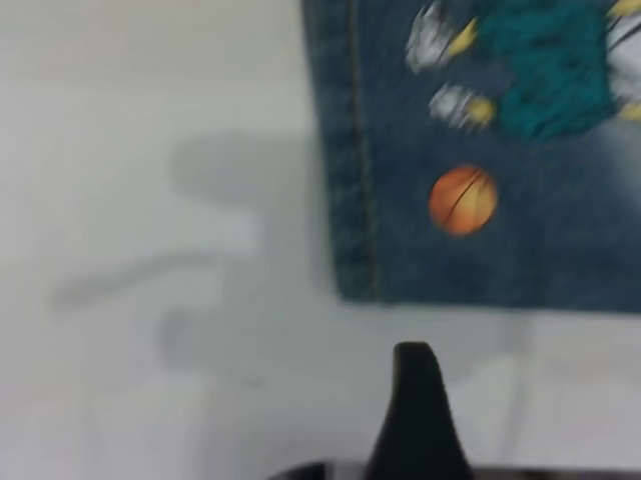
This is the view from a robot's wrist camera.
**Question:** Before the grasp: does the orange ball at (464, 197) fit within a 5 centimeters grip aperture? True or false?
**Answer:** true

